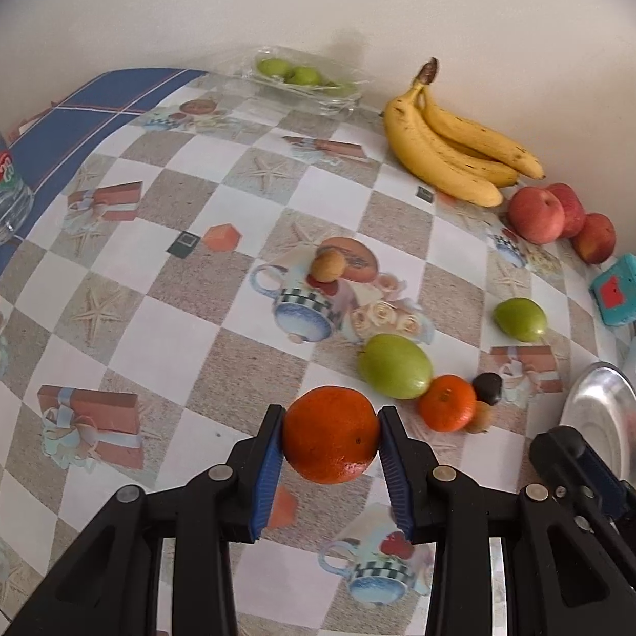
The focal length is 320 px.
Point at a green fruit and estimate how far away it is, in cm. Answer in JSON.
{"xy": [392, 364], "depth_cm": 18.7}
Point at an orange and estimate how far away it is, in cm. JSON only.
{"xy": [332, 424], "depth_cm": 9.5}
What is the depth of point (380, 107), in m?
0.363
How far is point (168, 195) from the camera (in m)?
0.238
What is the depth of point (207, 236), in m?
0.232
